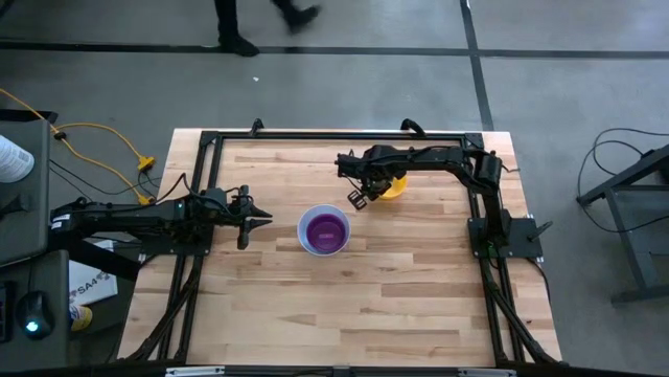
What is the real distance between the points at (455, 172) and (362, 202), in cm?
31.0
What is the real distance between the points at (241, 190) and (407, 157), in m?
0.479
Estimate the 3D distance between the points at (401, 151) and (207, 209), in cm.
50.0
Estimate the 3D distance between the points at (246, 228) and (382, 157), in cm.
42.3
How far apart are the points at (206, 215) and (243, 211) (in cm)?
9.1
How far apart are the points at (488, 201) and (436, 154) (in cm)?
19.2
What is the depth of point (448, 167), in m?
0.726
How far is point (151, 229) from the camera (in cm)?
89.4
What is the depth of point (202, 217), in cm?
88.0
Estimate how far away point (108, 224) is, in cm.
83.3
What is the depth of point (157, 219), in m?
0.837
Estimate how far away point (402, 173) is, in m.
0.990
